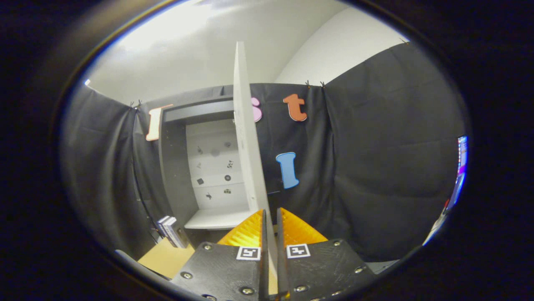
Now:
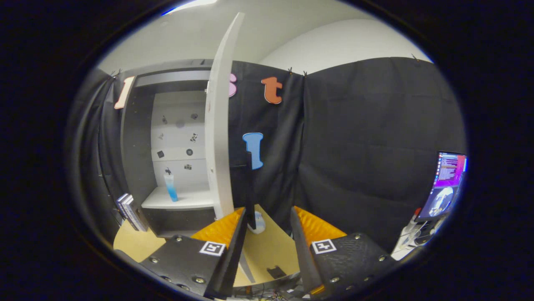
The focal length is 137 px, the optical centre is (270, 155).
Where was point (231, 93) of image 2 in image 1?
[257, 117]
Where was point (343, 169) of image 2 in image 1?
[377, 175]
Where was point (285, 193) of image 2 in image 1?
[325, 207]
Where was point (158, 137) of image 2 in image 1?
[196, 166]
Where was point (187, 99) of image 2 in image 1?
[217, 129]
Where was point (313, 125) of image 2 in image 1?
[342, 135]
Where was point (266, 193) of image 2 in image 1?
[305, 208]
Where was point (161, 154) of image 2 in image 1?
[200, 181]
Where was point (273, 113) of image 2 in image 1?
[301, 130]
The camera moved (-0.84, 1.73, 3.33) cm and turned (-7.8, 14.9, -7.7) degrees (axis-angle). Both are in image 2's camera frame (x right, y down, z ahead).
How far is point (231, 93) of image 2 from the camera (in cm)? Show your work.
Same point in image 1: (257, 117)
Lens distortion: too large to triangulate
Depth by eye ≈ 87.3 cm
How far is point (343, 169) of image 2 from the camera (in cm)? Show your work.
Same point in image 1: (377, 175)
Lens distortion: too large to triangulate
Depth by eye ≈ 84.7 cm
